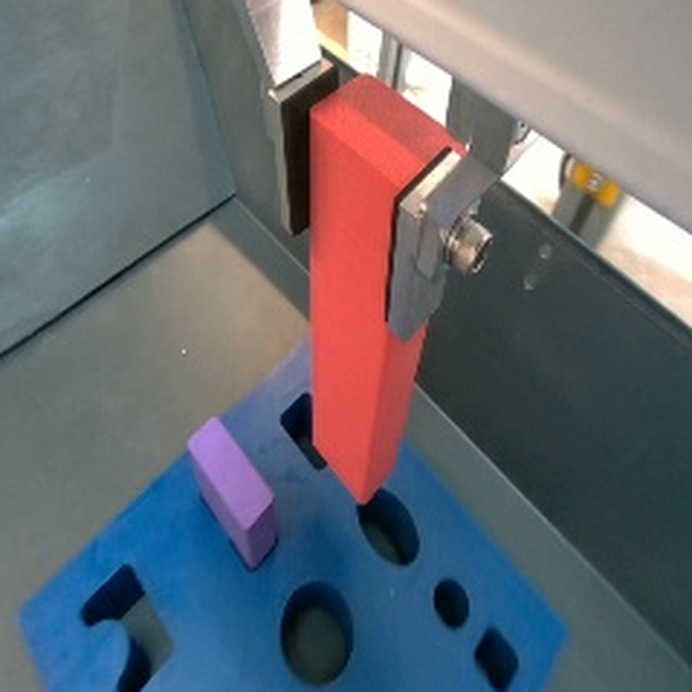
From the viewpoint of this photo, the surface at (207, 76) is 47.0 centimetres away.
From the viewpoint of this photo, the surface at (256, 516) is 23.6 centimetres away.
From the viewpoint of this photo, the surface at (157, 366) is 38.7 centimetres away.
